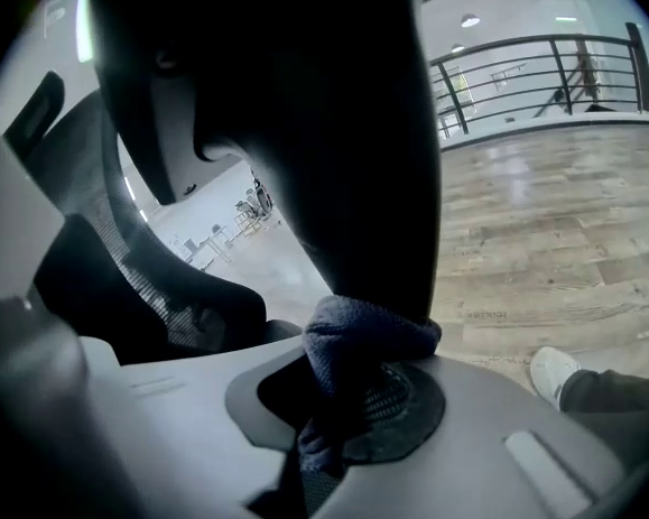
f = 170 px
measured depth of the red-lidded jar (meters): Not found
the point at column 258, row 268 z-depth (meters): 2.11
nearest to cam (the point at column 191, row 304|the dark blue cloth): dark blue cloth
point-to-point distance the point at column 322, row 361–the point at column 281, row 255 (meters): 1.98
